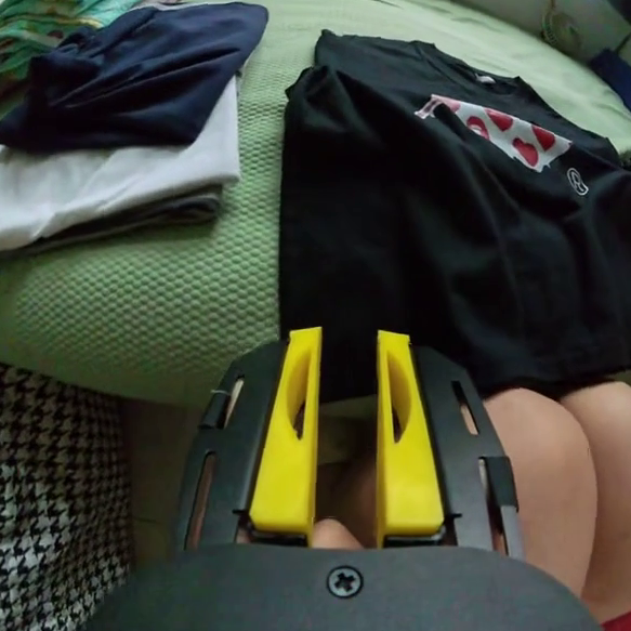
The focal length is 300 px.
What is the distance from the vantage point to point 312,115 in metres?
0.266

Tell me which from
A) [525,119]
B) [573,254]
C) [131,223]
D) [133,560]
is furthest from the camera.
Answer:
[133,560]

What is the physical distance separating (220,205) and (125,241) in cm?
9.2

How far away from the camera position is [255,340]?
0.239m

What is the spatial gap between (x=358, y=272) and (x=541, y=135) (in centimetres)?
35.0

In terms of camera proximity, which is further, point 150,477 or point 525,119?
point 150,477

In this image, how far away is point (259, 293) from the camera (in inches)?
9.48

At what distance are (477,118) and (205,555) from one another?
439 millimetres

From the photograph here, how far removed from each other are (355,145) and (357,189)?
0.046 meters

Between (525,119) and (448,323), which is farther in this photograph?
(525,119)

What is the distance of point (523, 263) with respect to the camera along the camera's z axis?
0.855 ft

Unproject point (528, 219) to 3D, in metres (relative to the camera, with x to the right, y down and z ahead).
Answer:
(0.235, -0.116, 0.281)

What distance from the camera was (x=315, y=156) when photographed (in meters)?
0.265

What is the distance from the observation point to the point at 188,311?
0.772ft

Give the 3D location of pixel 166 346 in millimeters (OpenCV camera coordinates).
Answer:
(-124, 23, 236)

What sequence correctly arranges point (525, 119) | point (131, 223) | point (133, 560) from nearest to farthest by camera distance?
point (131, 223)
point (525, 119)
point (133, 560)

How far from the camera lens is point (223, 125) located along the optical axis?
0.262 m

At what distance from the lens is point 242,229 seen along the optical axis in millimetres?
252

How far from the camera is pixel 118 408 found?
0.604 meters

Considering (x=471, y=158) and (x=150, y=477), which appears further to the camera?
(x=150, y=477)

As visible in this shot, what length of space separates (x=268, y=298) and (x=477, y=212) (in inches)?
7.99

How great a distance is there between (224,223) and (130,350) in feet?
0.437

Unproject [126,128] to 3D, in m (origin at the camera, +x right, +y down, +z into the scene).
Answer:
(-0.191, -0.188, 0.243)
